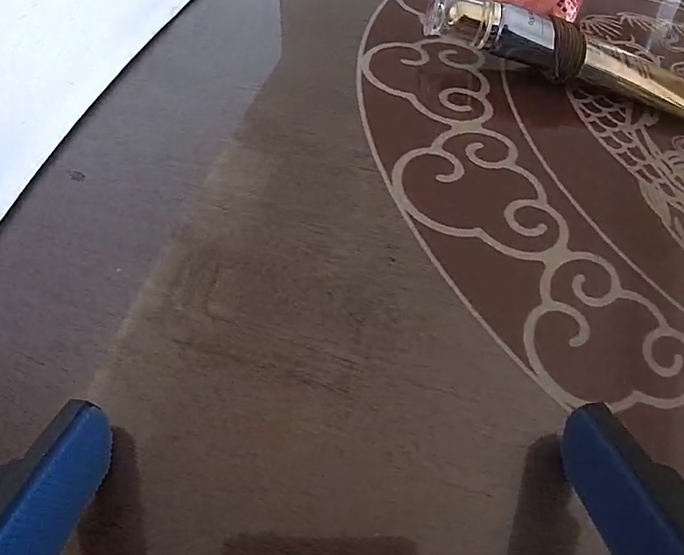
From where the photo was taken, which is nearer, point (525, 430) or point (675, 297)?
point (525, 430)

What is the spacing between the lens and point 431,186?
0.522ft

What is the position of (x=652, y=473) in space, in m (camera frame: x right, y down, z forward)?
(0.055, 0.035, 0.080)

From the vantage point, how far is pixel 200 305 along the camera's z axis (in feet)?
0.443

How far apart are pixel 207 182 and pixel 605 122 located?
14.6cm

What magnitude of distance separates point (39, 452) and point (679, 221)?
0.630 feet

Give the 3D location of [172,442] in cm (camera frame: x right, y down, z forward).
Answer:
(-3.9, 3.8, 11.6)

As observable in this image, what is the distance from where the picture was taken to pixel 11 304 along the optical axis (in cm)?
13.2

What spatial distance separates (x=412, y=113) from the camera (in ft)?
0.579

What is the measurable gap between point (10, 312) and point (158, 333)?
4.7 cm

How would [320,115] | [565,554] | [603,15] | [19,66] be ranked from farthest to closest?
[603,15]
[320,115]
[19,66]
[565,554]

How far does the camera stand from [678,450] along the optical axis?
0.380ft

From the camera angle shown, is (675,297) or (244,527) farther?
(675,297)

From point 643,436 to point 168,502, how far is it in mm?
116

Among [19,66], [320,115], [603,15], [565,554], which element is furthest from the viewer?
[603,15]

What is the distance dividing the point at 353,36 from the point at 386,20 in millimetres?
20

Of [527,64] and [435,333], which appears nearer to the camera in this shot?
[435,333]

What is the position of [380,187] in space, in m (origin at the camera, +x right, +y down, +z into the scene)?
(0.011, -0.027, 0.158)

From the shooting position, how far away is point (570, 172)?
16.6cm

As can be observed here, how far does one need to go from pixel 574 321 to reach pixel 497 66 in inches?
4.39

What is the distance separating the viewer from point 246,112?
17.5 centimetres

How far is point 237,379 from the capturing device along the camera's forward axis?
0.125m

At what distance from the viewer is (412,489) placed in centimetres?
11.2
